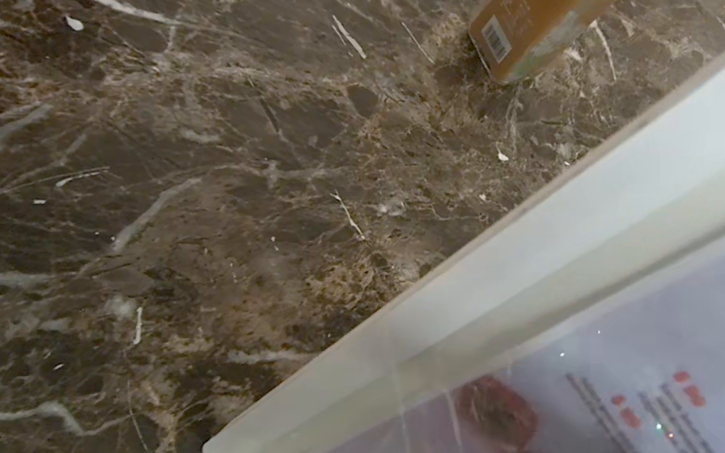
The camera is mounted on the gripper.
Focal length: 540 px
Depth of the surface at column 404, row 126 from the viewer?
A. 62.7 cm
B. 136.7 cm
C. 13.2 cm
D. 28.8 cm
D
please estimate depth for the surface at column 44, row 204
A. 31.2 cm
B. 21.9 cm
B
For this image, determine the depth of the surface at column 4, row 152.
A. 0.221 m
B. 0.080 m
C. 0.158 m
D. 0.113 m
A
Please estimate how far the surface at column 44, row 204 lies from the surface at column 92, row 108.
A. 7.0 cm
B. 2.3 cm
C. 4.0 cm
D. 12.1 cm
C
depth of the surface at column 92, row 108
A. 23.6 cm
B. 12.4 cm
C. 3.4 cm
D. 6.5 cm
A
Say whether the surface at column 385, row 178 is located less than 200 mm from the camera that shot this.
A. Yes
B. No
B
